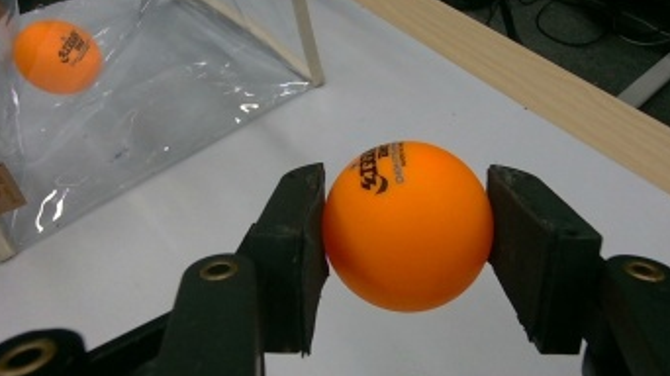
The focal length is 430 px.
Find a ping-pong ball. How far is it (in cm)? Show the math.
Location: (55, 53)
Endpoints: (41, 86), (73, 23)
Size in pixels = √((73 − 41)² + (86 − 23)²) = 71 px
Real size ≈ 3.8 cm
Depth = focal length × real size ÷ size in pixels = 430 × 3.8 ÷ 71 = 23.0 cm
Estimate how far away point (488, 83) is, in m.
0.39
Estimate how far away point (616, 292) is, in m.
0.06
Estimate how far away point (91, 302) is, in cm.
23.9
